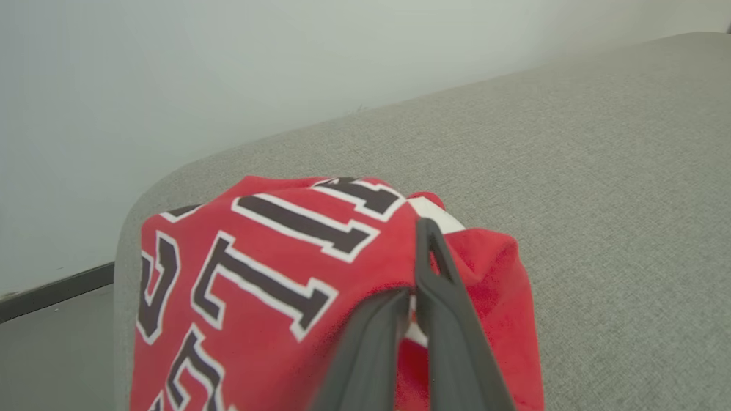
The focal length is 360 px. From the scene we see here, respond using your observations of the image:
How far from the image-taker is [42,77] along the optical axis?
0.49m

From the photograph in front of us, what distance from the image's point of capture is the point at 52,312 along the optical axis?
684 millimetres

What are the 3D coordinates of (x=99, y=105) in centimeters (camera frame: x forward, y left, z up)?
(53.0, 35.9, 13.5)

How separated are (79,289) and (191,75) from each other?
43.9 cm

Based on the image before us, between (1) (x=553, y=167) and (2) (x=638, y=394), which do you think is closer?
(2) (x=638, y=394)

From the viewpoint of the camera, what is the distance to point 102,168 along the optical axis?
573 millimetres

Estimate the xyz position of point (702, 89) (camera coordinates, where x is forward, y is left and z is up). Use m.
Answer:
(0.399, -0.393, 0.137)

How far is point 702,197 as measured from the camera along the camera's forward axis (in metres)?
0.26

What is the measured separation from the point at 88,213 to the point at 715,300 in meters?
0.77

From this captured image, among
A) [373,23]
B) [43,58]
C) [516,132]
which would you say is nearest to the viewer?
[516,132]

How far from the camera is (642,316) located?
0.19 meters

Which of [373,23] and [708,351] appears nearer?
[708,351]

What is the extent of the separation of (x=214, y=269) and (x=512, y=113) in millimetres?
361

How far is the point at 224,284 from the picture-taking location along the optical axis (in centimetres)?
10.1

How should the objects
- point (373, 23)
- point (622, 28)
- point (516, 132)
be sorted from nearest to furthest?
point (516, 132) → point (373, 23) → point (622, 28)

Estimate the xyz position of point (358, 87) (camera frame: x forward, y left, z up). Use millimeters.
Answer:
(660, 10, 204)

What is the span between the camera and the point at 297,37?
579mm

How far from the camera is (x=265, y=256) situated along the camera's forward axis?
0.329 ft

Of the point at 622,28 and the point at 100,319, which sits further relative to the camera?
the point at 622,28

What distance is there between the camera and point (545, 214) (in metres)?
0.26

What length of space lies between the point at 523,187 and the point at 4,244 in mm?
739

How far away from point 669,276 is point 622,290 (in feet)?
0.12
